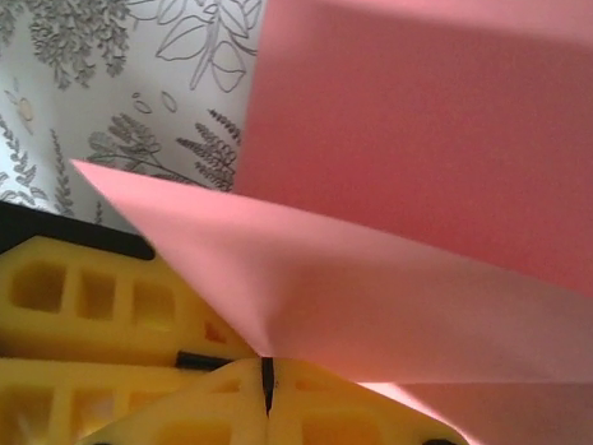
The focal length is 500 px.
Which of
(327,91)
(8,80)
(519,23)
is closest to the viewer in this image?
(519,23)

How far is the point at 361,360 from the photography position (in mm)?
84

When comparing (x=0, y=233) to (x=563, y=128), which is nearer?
(x=563, y=128)

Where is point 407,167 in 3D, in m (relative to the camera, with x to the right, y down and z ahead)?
(0.018, -0.009, 0.083)

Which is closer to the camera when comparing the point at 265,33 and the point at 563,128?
the point at 563,128

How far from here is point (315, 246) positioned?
0.260 feet

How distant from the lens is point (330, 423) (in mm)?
74

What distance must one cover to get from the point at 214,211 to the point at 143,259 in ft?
0.095

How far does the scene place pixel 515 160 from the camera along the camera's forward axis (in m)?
0.073

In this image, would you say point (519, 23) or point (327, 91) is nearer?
point (519, 23)

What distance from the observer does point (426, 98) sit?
0.077 m

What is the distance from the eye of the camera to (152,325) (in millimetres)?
106

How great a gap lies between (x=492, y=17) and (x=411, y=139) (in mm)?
21

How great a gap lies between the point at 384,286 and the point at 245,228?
0.025 m

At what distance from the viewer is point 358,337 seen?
0.271 feet

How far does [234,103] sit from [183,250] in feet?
0.103

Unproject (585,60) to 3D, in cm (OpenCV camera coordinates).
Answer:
(3.6, -2.0, 6.4)

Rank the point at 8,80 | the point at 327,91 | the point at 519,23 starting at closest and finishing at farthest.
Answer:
1. the point at 519,23
2. the point at 327,91
3. the point at 8,80

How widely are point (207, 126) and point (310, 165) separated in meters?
0.027

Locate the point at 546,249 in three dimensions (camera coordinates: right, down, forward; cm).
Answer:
(3.6, 0.4, 7.4)

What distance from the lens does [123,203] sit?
3.88 inches

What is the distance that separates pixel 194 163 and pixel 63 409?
0.057m

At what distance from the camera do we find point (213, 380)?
0.267ft
